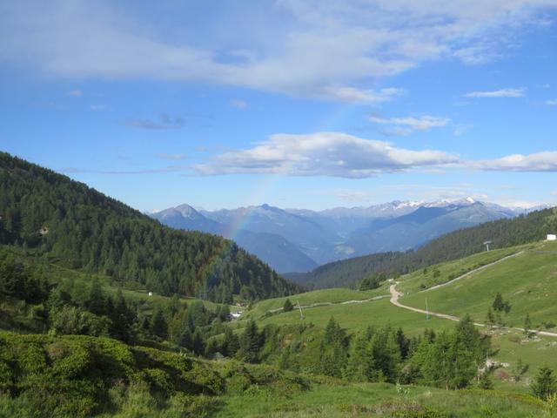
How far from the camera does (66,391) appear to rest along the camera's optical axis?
12.5m

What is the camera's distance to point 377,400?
786 inches

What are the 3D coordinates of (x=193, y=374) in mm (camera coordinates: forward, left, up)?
(19172, 4154, -8116)

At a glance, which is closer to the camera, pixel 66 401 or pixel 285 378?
pixel 66 401

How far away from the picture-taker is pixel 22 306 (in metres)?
39.4

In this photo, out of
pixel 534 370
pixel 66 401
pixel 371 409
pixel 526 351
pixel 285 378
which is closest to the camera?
pixel 66 401

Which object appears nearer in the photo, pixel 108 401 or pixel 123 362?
pixel 108 401

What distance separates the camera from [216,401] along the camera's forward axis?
16.4 m

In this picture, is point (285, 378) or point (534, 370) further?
point (534, 370)

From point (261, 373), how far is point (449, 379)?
130ft

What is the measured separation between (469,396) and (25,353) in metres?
19.9

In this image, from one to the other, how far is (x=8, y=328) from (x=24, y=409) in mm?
22585

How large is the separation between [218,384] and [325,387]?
7292 millimetres

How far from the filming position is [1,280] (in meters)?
40.5

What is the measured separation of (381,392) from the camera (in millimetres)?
23469

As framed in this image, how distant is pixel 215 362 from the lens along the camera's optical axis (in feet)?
82.3

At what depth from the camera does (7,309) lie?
3641cm

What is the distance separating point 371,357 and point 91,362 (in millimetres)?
48383

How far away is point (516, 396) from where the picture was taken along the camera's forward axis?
22.3 meters

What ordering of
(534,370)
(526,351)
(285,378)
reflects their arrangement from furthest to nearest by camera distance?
(526,351) > (534,370) > (285,378)

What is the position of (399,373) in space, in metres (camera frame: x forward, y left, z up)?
(60.62, -18.66, -25.40)

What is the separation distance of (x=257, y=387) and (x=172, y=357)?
4696 millimetres

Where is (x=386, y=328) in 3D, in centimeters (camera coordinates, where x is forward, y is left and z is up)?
(7938, -2196, -2425)
